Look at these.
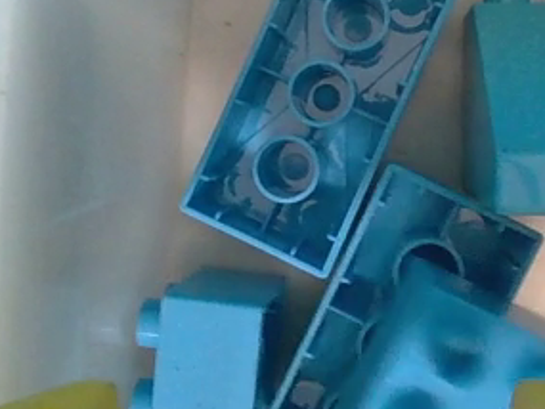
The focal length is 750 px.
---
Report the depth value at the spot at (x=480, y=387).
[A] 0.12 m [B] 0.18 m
[A]
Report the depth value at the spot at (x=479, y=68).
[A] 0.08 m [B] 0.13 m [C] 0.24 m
[B]
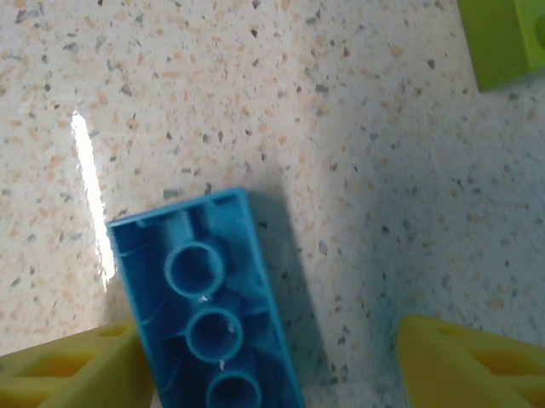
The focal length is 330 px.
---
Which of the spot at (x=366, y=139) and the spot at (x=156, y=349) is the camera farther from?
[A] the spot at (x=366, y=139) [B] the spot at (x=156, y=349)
[A]
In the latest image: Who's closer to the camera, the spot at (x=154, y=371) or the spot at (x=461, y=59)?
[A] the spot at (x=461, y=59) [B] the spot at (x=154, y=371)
[B]
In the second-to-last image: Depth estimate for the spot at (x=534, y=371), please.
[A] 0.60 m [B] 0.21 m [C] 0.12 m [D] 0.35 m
[C]
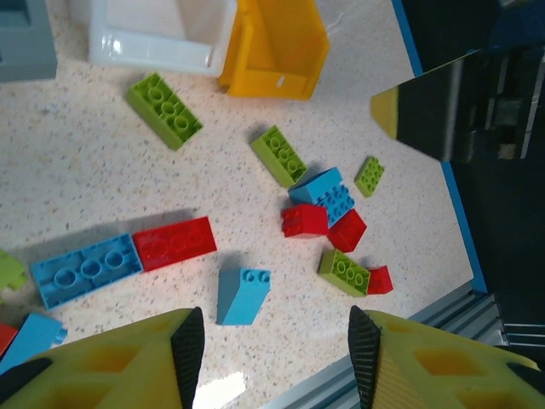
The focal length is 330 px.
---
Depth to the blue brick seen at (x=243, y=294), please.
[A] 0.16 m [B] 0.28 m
[B]
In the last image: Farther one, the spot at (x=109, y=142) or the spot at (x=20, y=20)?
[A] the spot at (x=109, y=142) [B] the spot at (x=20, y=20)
[A]
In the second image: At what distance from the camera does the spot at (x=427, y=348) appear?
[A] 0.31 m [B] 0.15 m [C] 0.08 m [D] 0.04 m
[C]
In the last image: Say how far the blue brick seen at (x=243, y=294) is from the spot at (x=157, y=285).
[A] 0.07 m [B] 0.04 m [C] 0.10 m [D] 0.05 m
[A]
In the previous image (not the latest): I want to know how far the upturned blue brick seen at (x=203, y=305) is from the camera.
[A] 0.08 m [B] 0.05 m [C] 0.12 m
[A]
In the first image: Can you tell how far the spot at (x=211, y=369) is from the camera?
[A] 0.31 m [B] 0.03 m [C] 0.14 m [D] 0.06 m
[C]
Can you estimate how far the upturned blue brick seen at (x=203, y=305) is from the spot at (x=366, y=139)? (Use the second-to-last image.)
0.07 m.
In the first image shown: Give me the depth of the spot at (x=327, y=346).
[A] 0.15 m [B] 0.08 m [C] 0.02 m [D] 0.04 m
[A]
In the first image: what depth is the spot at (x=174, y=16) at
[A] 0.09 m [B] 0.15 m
[B]
